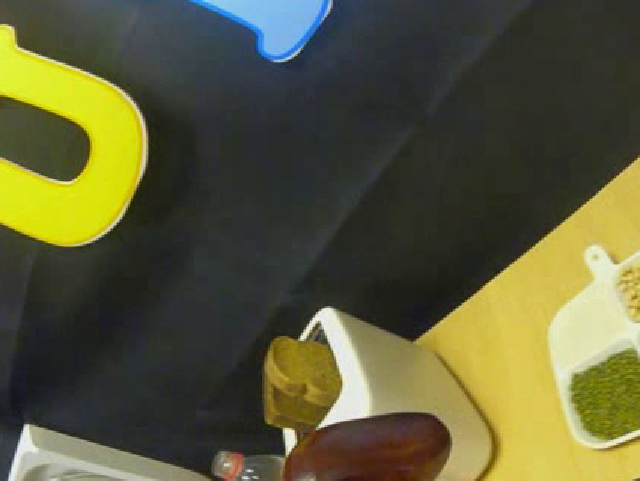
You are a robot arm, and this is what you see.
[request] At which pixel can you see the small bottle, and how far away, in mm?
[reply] (244, 469), 392 millimetres
